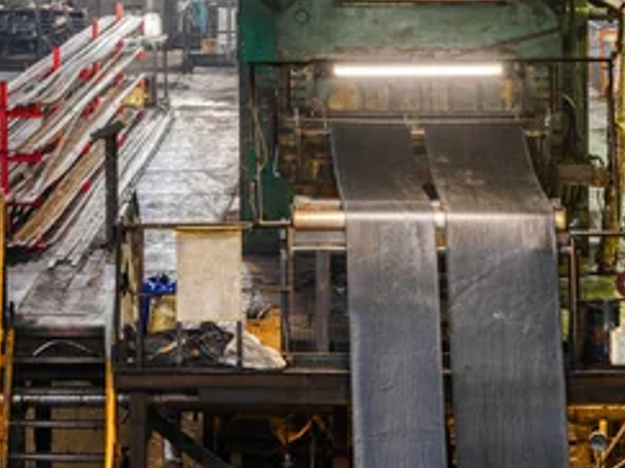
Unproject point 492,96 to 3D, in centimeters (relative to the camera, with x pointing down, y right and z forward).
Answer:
(-124, 163, 1954)

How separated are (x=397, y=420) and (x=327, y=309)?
4.39ft

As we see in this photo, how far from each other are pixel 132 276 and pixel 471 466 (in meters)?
3.83

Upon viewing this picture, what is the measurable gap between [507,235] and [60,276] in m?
5.59

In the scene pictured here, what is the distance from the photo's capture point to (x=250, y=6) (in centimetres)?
2176

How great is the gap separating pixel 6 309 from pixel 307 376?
116 inches

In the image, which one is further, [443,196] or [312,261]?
[312,261]

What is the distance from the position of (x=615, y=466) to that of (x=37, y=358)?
5.11m

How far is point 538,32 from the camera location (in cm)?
2017

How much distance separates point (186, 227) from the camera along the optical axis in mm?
16786

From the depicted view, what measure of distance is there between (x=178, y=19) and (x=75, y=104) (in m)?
17.8

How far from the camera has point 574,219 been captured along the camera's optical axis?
20323mm

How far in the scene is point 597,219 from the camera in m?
22.3

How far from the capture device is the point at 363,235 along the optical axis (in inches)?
667

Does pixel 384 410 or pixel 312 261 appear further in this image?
pixel 312 261

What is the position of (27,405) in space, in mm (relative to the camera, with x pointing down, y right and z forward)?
(1410, -2352, 18109)

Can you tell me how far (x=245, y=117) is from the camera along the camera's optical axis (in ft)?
69.6

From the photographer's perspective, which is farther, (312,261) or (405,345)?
(312,261)

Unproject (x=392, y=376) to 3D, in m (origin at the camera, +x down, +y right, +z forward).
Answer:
(1.07, 0.60, 16.26)

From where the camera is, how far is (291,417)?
1938 centimetres

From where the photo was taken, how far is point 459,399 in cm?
1607
